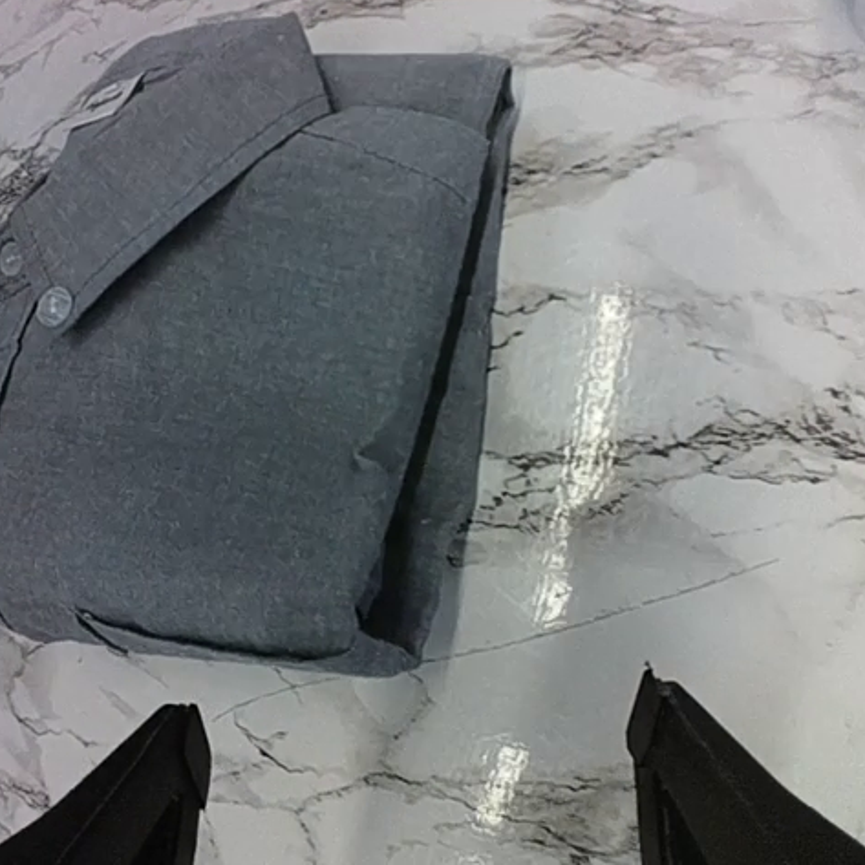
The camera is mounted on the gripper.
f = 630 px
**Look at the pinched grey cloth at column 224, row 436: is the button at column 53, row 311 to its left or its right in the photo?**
left

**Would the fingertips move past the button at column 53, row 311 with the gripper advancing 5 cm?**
nope

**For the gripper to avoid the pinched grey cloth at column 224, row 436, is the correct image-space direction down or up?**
down

